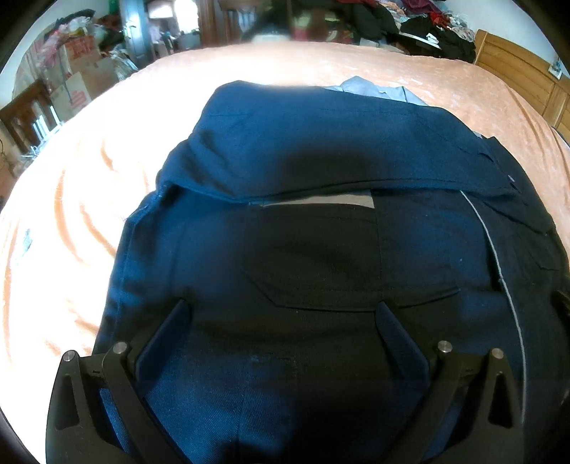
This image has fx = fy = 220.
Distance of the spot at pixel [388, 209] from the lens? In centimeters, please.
About 15.6 cm
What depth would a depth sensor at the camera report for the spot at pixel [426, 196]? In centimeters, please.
About 16.5 cm
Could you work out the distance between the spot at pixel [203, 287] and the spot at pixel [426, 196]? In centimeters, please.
About 18.9 cm
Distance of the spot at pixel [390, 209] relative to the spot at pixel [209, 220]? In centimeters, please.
About 13.4 cm
